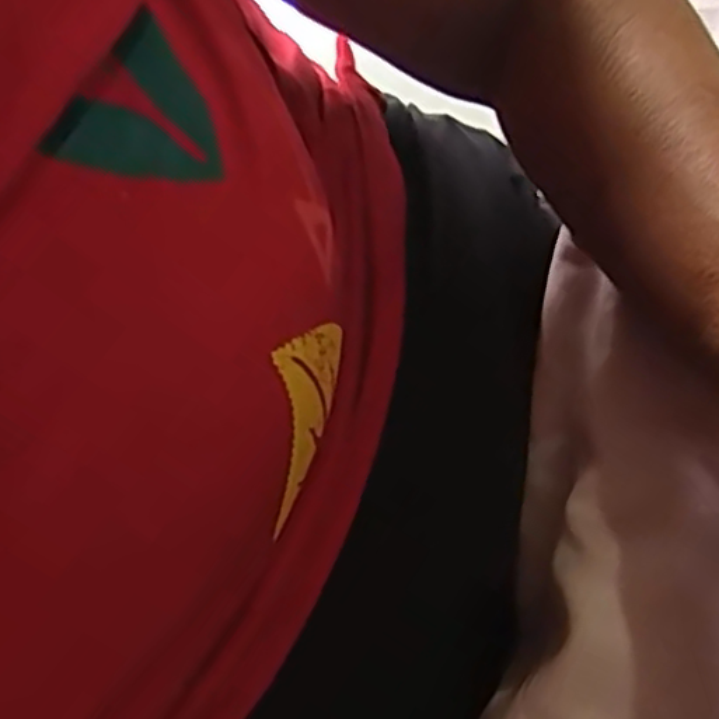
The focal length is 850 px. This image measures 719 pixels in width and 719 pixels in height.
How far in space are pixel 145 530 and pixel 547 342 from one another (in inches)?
7.00

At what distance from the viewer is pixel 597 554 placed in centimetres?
23.5

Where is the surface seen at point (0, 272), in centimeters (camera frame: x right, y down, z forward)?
(-5.5, -1.3, 15.0)

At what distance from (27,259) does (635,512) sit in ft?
0.577

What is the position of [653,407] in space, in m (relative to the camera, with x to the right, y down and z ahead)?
(0.091, 0.015, 0.251)

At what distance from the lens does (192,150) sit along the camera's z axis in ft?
0.550

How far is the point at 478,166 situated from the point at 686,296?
15.4 cm

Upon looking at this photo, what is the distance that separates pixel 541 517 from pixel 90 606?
0.519 feet

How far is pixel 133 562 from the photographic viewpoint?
172mm

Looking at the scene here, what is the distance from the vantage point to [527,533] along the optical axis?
28.3cm

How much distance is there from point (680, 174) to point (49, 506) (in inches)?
6.60

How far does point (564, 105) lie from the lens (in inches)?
9.94

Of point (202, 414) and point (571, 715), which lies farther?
point (571, 715)

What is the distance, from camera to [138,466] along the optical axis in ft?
0.547

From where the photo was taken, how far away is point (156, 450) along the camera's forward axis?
168 mm

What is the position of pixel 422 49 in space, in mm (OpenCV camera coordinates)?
(23, -101, 288)

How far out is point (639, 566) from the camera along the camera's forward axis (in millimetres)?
234

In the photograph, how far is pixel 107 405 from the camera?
0.161 meters

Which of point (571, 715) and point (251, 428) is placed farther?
point (571, 715)

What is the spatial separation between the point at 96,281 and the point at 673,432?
16.8 cm
